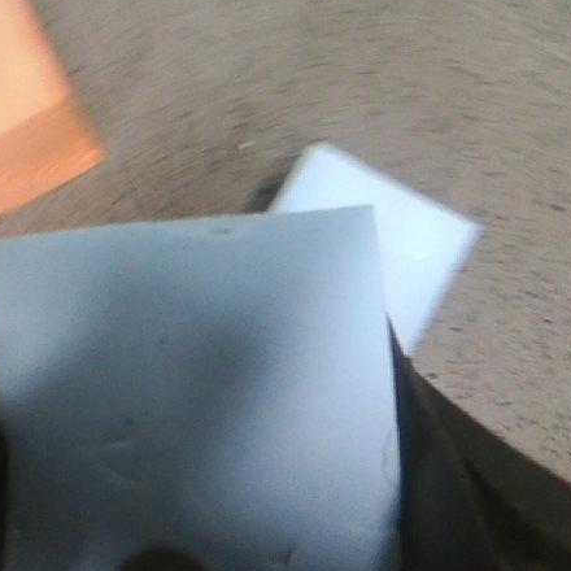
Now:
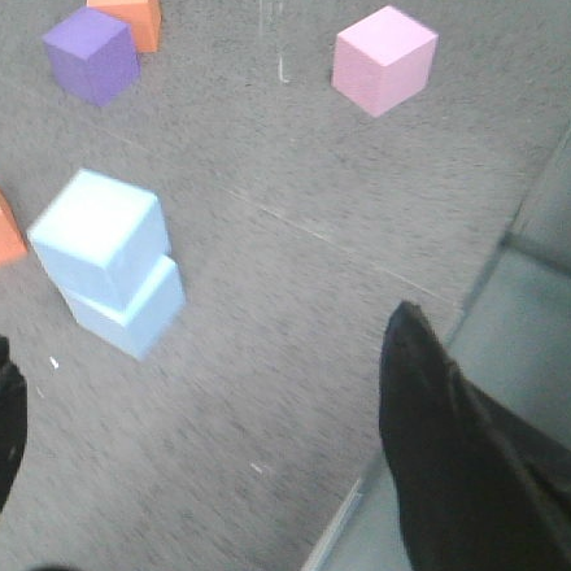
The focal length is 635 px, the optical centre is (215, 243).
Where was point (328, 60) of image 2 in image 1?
out of view
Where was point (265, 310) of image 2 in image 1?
out of view
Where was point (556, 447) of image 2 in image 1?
on the gripper
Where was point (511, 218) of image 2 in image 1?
out of view
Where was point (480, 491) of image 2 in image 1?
on the gripper
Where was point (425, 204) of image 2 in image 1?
out of view
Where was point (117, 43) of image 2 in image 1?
out of view
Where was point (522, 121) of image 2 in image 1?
out of view
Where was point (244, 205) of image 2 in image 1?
[510, 47]
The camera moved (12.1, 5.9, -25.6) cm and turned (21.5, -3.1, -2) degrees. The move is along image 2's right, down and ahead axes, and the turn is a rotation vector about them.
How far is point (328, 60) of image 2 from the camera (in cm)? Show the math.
Match in image 1: out of view, so can't triangulate
Depth by eye ≈ 64.0 cm
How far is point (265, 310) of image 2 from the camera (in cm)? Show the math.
Match in image 1: out of view, so can't triangulate
Depth by eye ≈ 48.1 cm
